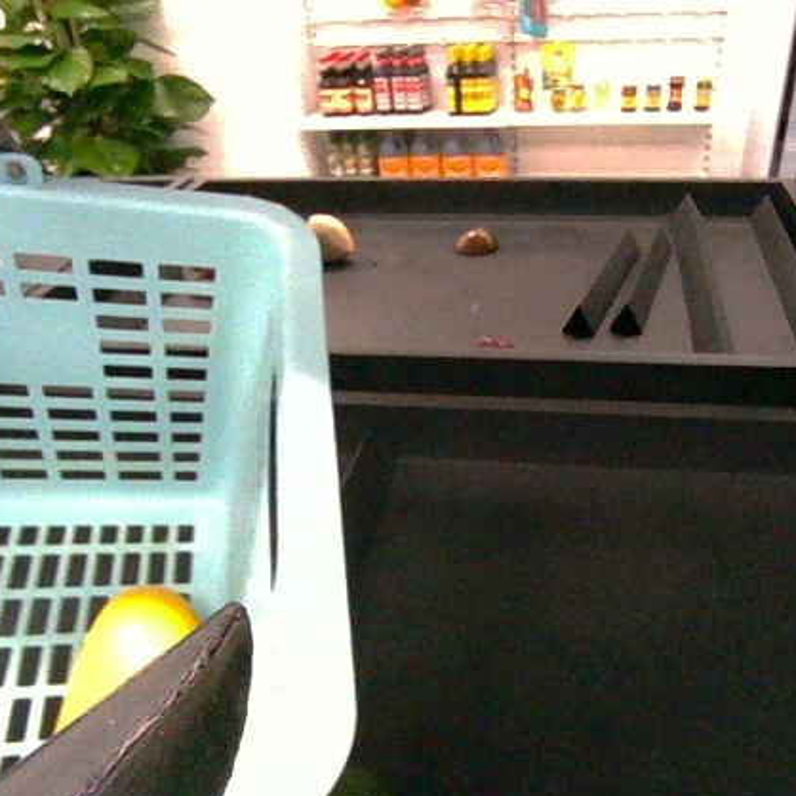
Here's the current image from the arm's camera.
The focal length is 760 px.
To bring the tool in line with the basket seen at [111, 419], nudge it left.
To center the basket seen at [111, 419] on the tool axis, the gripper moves 8 in left and 4 in down.
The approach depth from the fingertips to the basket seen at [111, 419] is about 10 in.
